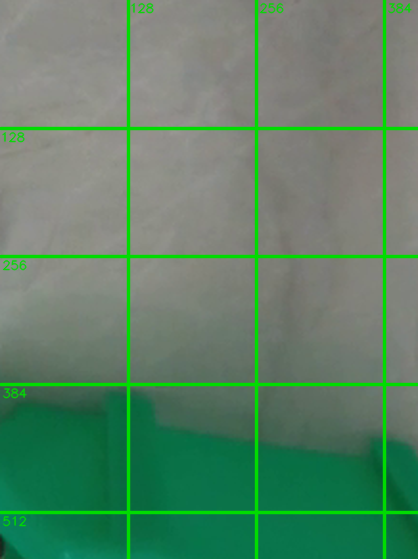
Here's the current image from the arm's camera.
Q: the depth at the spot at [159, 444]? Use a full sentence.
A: By my estimate, the spot at [159, 444] is 9.4 inches from the camera.
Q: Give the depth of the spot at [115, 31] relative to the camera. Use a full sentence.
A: The camera is separated from the spot at [115, 31] by 8.2 inches.
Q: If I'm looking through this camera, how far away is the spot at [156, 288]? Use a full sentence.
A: The camera is separated from the spot at [156, 288] by 9.3 inches.
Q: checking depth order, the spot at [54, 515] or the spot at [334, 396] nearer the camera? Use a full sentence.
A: Of the spot at [54, 515] and the spot at [334, 396], the lower depth value goes to the spot at [54, 515].
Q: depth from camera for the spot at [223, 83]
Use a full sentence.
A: The spot at [223, 83] is at a depth of 8.6 inches.
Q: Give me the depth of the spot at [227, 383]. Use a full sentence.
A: The spot at [227, 383] is at a depth of 9.9 inches.
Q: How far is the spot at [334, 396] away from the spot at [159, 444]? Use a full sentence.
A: In the real scene, the spot at [334, 396] and the spot at [159, 444] are separated by 2.4 inches, point to point.
